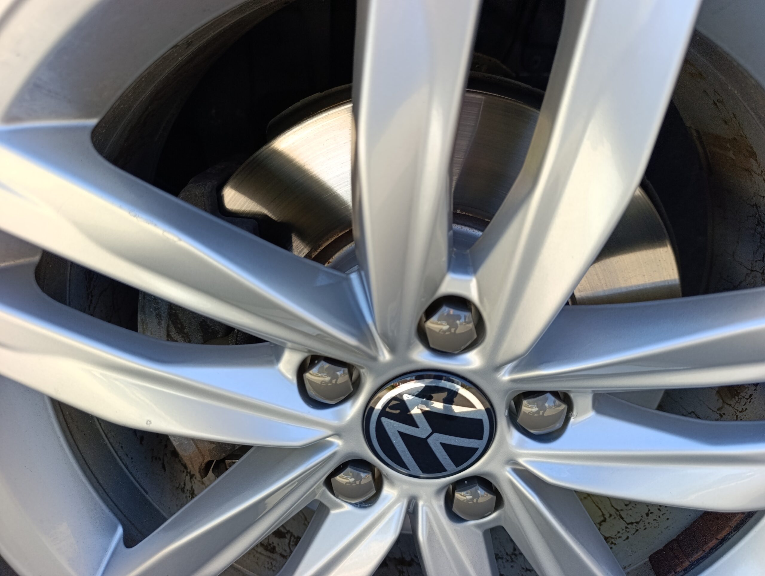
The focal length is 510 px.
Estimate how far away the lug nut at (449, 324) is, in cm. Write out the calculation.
Edges: (422, 320), (478, 320)
True size ~ 2.6 cm
Apparent size = 478 - 422 = 56 px
Depth = focal length * true size / apparent size = 510 * 2.6 / 56 = 23.7 cm
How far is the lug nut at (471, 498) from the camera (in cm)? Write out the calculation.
Edges: (452, 498), (496, 498)
True size ~ 2.4 cm
Apparent size = 496 - 452 = 44 px
Depth = focal length * true size / apparent size = 510 * 2.4 / 44 = 27.8 cm
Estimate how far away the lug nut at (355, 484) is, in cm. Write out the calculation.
Edges: (330, 480), (374, 480)
True size ~ 2.4 cm
Apparent size = 374 - 330 = 44 px
Depth = focal length * true size / apparent size = 510 * 2.4 / 44 = 27.8 cm
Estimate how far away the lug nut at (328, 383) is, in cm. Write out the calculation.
Edges: (303, 380), (353, 380)
True size ~ 2.5 cm
Apparent size = 353 - 303 = 50 px
Depth = focal length * true size / apparent size = 510 * 2.5 / 50 = 25.5 cm
